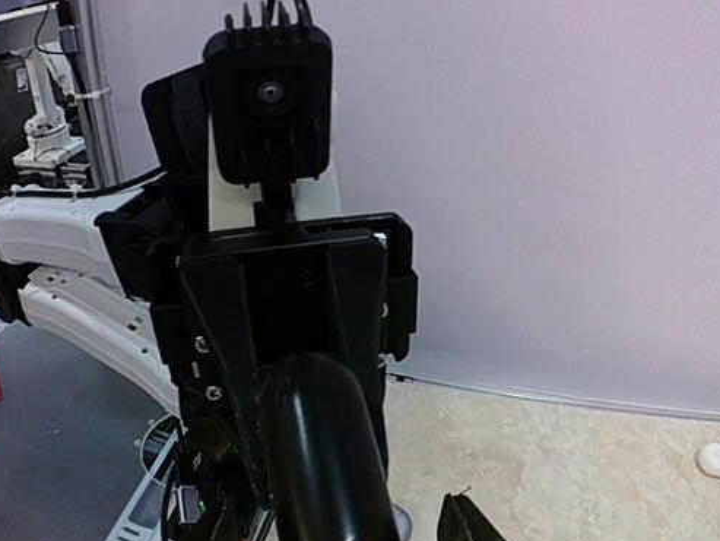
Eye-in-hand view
camera distance pixel 104,274 minus pixel 307,487 (centimeters) = 22.4
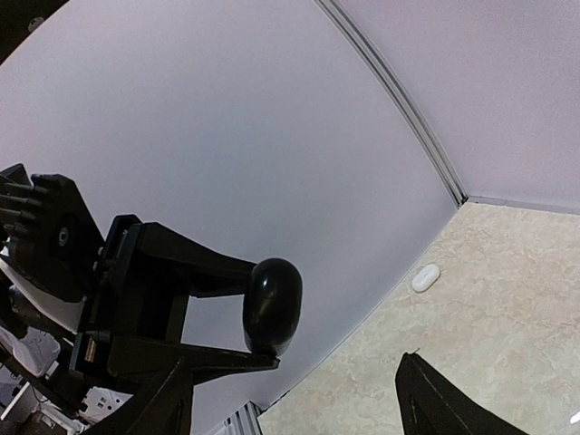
camera distance pixel 418,101 minus pixel 454,72 (centimeters) = 14.9
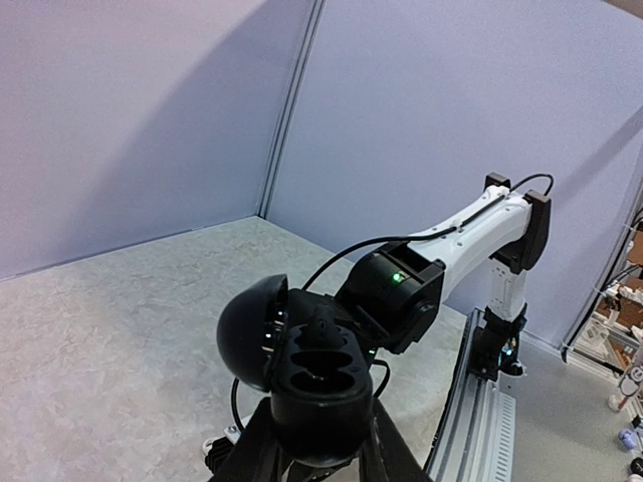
camera distance pixel 571,84 minus pixel 320,344 (centimeters) = 54.3
